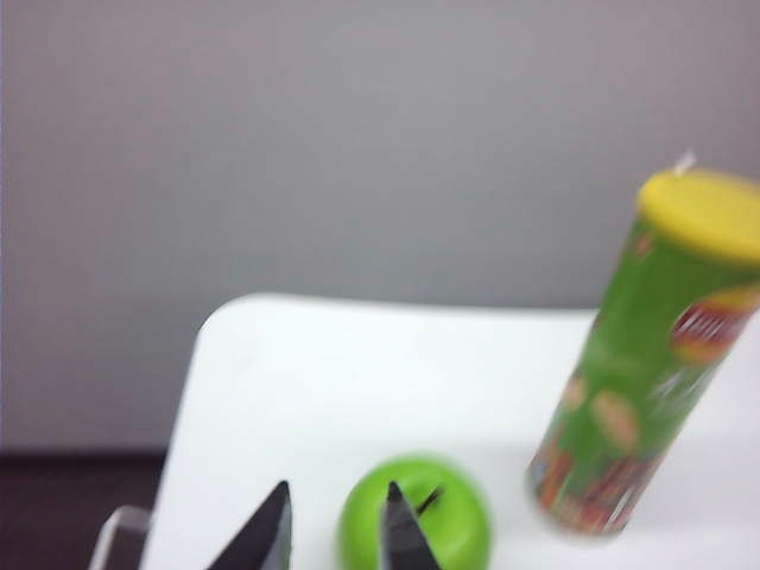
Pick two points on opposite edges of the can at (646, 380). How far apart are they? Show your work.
True size ≈ 21.7 cm
Edge pixels: (586, 534), (728, 177)
Size in pixels = √((728 - 586)² + (534 - 177)²) = 384 px
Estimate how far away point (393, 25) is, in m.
0.66
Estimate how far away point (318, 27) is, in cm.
65.0
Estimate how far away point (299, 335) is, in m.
0.45
